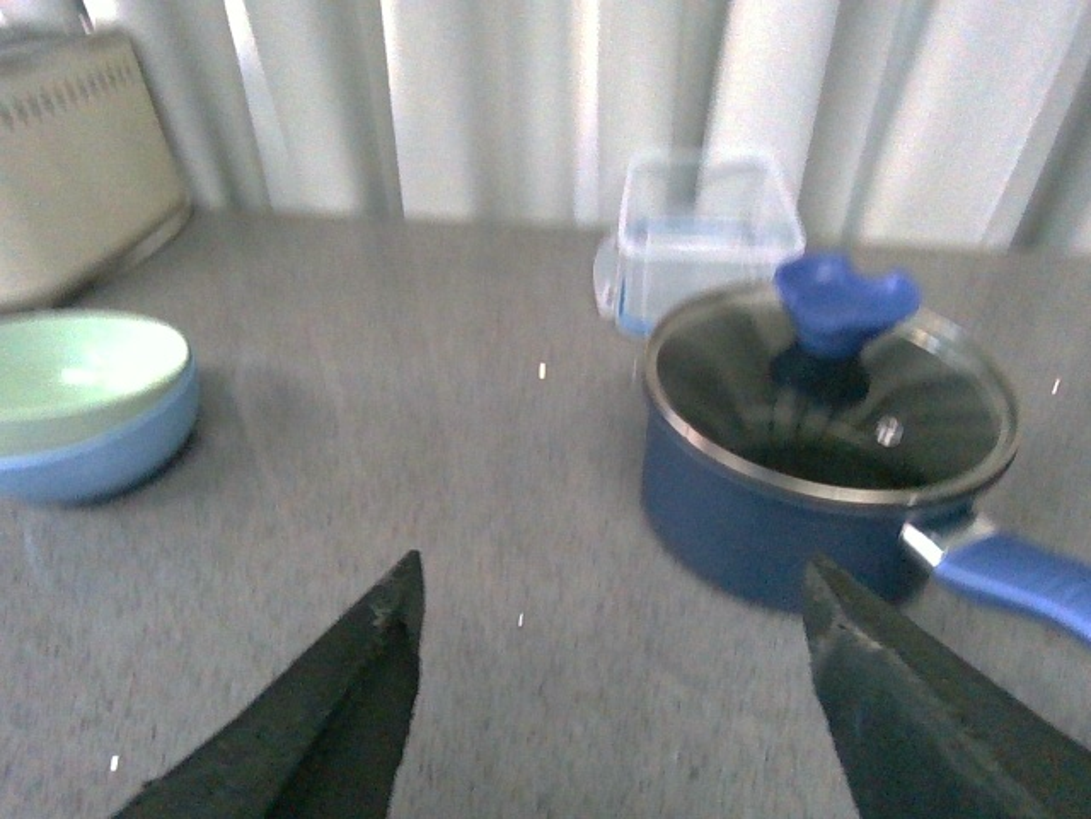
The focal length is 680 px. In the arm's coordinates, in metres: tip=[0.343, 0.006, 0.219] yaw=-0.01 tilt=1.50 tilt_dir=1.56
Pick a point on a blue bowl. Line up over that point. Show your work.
Blue bowl: at (89, 470)
Going straight down, the gripper lands: below the picture
Error right in the picture ≈ -0.255 m
Error up in the picture ≈ 0.205 m
Picture right, in the arm's axes = (cos(yaw), sin(yaw)) = (cos(-0.01), sin(-0.01)) = (1.000, -0.010)
Picture up, in the arm's axes = (-sin(yaw), cos(yaw)) = (0.010, 1.000)
Move = error right · picture right + error up · picture up = -0.255 · (1.000, -0.010) + 0.205 · (0.010, 1.000) = (-0.253, 0.208) m
Target = tip + move = (0.343, 0.006) + (-0.253, 0.208) = (0.090, 0.214) m
Distance to move = √((-0.253)² + 0.208²) = 0.328 m
Already lined up (within 0.02 m)? 0.328 ≥ 0.02, so no
